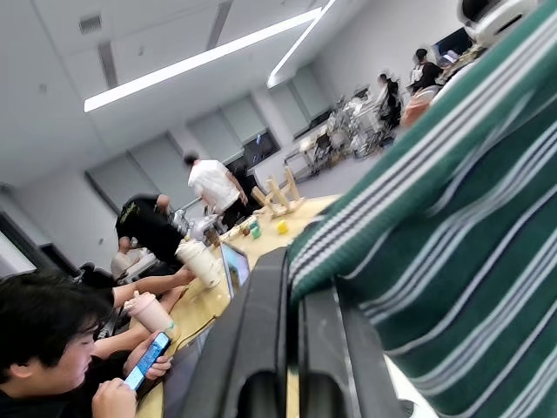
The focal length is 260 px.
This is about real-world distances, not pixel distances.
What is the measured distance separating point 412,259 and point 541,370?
0.222ft

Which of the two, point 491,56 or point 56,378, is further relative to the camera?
point 56,378

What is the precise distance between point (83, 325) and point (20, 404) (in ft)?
0.64

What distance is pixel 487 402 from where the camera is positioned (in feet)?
0.30

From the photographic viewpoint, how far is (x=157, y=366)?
681 mm

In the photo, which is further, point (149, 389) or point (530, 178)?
point (149, 389)

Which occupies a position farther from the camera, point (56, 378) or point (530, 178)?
point (56, 378)

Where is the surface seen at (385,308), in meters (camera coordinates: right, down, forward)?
(0.034, 0.027, 0.089)

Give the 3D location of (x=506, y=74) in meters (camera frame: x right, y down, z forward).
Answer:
(0.064, -0.044, 0.076)

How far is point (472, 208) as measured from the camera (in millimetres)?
86

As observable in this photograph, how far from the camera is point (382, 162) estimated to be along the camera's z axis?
3.30 inches

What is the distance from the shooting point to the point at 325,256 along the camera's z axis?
75 mm

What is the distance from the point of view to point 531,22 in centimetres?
8.3

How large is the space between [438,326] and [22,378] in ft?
2.45

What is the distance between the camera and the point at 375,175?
3.16 inches

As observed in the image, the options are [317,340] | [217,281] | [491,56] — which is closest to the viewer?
[317,340]

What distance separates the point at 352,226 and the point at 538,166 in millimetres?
66

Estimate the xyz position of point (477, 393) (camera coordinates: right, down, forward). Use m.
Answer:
(0.068, 0.059, 0.092)

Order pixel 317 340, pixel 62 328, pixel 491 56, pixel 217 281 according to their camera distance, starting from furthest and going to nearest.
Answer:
pixel 217 281, pixel 62 328, pixel 491 56, pixel 317 340

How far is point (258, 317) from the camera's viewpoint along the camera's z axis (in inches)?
2.51

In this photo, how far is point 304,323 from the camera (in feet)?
0.20

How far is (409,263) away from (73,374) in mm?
736
